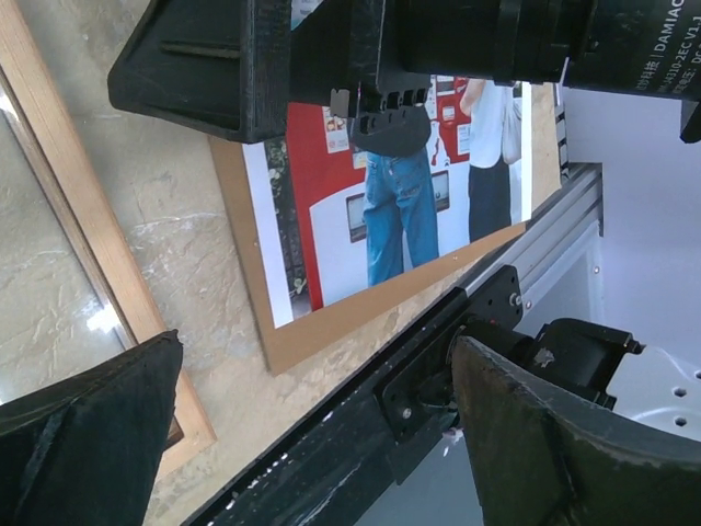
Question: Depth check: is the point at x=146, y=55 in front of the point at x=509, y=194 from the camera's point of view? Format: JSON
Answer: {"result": true}

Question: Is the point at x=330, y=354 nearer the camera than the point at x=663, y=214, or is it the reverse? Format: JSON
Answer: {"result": "point at x=330, y=354"}

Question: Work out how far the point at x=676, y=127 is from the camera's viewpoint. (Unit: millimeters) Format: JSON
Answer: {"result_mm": 479}

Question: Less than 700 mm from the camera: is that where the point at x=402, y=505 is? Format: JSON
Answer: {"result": true}

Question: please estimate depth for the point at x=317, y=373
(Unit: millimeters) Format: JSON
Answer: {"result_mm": 333}

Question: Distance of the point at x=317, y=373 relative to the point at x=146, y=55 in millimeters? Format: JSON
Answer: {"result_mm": 234}

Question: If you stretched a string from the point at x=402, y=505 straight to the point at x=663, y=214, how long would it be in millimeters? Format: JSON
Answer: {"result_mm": 428}

